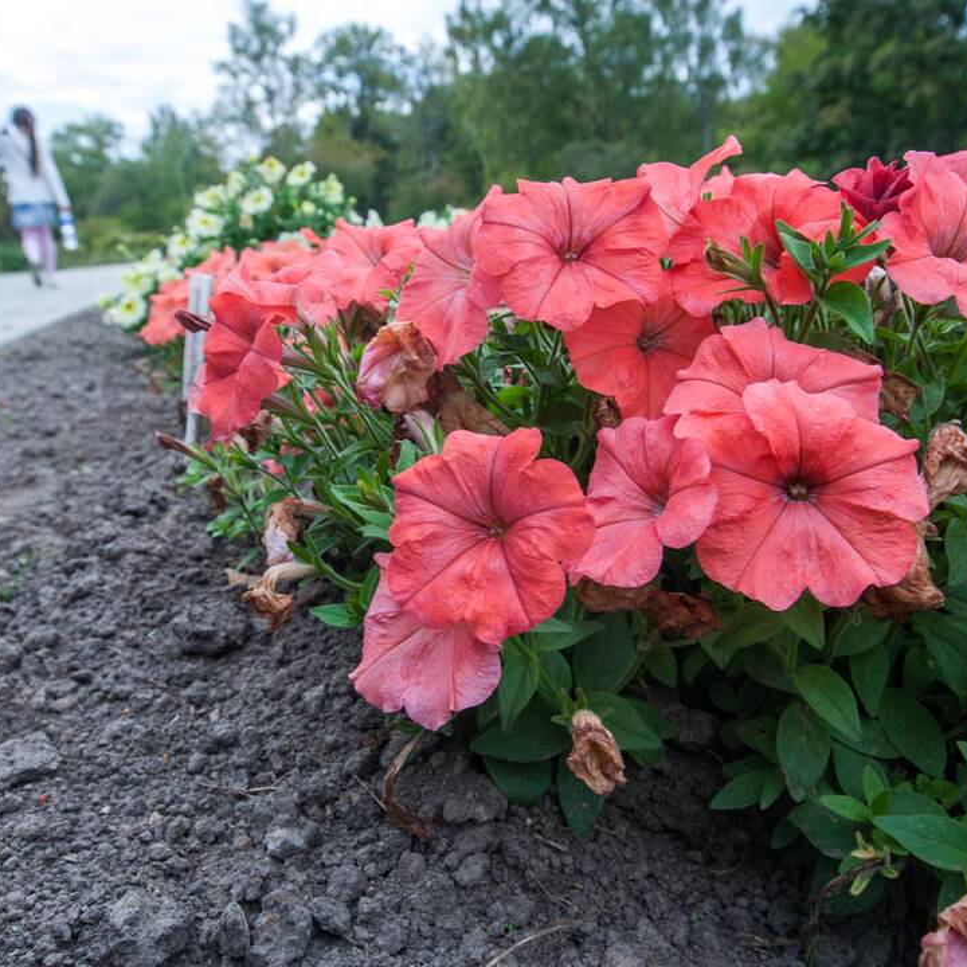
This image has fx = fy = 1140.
**Question:** What depth does the camera see the point at (806, 457) at?
**Answer:** Around 22.7 inches.

**Question:** Measure how far the white plastic stake at (194, 347) and the point at (623, 643) are from each other.
**Answer:** Around 30.3 inches.

**Question:** Let me know the depth of the white plastic stake at (194, 347).
**Answer:** Around 50.7 inches.

**Question:** Is the point at (691, 462) nearer the camera than the point at (623, 643), or is it the reverse?
**Answer:** The point at (691, 462).

